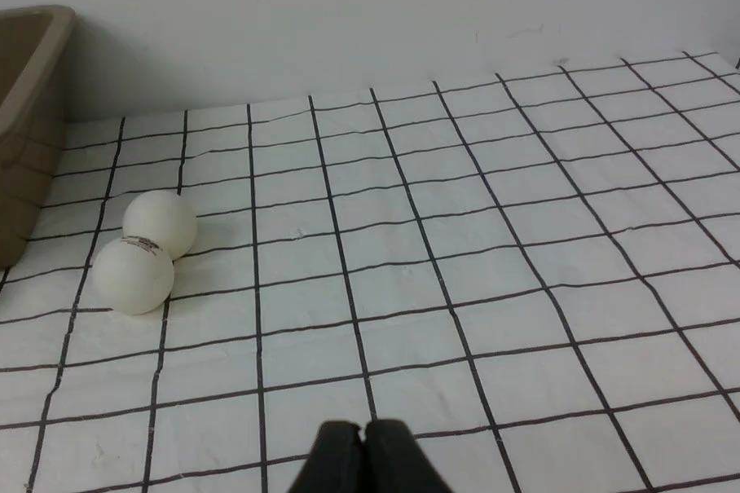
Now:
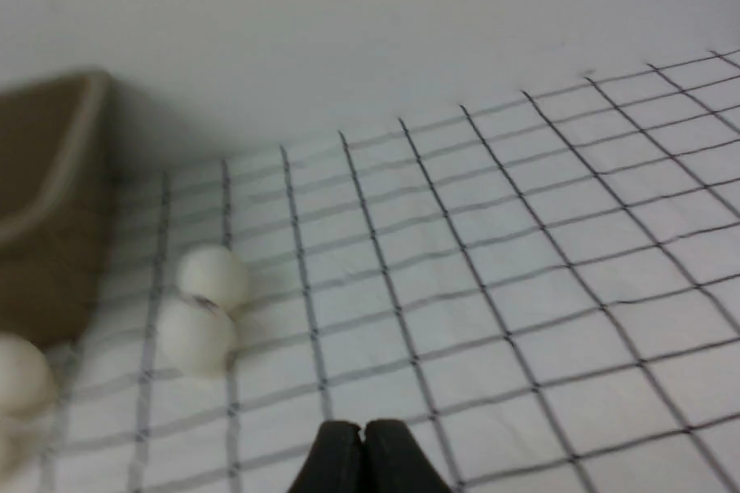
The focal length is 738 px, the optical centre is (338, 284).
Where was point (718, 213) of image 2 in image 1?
[670, 209]
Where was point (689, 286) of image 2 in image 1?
[632, 276]
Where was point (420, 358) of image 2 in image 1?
[361, 320]
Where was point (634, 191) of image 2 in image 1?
[592, 181]
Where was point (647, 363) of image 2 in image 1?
[581, 344]
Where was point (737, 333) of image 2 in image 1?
[671, 325]
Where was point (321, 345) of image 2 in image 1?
[262, 298]
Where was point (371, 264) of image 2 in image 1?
[324, 226]
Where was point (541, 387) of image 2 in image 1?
[475, 358]
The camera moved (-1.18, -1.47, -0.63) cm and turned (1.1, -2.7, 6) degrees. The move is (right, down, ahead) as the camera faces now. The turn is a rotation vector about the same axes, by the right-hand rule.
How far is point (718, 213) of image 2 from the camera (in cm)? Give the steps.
Same point in image 1: (670, 209)
Lens distortion: small
Corrected for the turn = (670, 209) rotated by (-1.1, 2.7, -6) degrees = (703, 185)
Parallax in y = 185 − 213 = -28 px
Pixels from centre = 185 − 284 = -99 px
Depth = (focal length × move down − pixels from centre × move ahead) / parallax = (738 × (-1.47) − (-99) × (-0.63)) / (-28) = (-1084.86 − 62.37) / (-28) = -1147.23 / (-28) = 41.0 cm
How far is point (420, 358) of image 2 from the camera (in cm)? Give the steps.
Same point in image 1: (361, 320)
Lens distortion: small
Corrected for the turn = (361, 320) rotated by (-1.1, 2.7, -6) degrees = (400, 330)
Parallax in y = 330 − 358 = -28 px
Pixels from centre = 330 − 284 = 46 px
Depth = (focal length × move down − pixels from centre × move ahead) / parallax = (738 × (-1.47) − 46 × (-0.63)) / (-28) = (-1084.86 − (-28.98)) / (-28) = -1055.88 / (-28) = 37.7 cm
